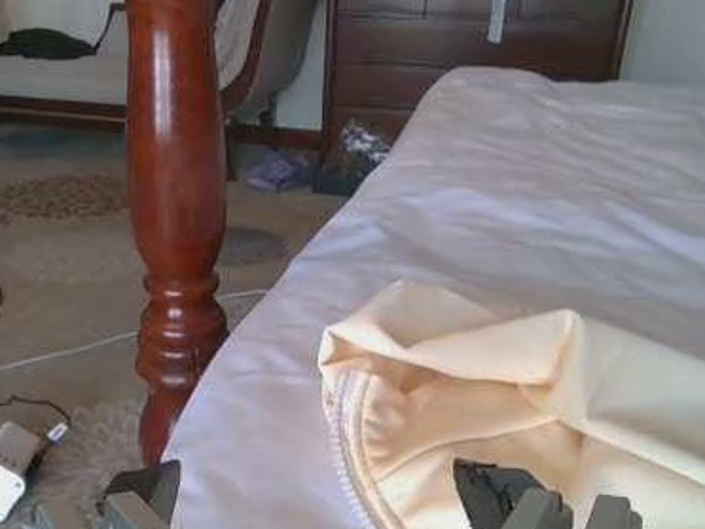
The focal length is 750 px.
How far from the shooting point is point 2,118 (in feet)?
12.661

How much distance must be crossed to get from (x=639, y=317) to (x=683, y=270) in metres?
0.116

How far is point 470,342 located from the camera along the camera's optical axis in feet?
1.082

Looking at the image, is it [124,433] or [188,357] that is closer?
[188,357]

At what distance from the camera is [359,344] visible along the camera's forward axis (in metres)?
0.343

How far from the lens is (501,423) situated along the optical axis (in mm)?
316

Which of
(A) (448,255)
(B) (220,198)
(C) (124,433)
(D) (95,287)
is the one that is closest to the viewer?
(A) (448,255)

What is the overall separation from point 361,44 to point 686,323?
280.2 cm

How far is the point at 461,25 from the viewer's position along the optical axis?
306.5 cm

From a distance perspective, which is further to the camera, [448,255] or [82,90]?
[82,90]

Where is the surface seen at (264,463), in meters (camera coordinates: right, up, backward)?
(-0.038, -0.087, -0.318)

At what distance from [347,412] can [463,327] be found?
7.7cm

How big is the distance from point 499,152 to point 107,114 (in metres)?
2.610

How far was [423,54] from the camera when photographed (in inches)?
123.13

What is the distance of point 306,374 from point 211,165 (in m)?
0.374

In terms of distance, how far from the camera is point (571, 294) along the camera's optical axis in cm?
55.2

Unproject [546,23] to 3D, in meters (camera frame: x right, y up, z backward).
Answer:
(0.739, 0.923, -3.008)

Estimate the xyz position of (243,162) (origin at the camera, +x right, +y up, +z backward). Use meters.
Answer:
(-0.497, 0.460, -3.378)

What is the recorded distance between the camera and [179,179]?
2.286ft

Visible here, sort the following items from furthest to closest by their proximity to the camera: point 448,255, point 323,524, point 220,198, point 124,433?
point 124,433 → point 220,198 → point 448,255 → point 323,524

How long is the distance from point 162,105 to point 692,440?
524mm

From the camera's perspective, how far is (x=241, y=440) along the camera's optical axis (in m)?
0.333

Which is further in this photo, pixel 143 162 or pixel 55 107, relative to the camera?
pixel 55 107
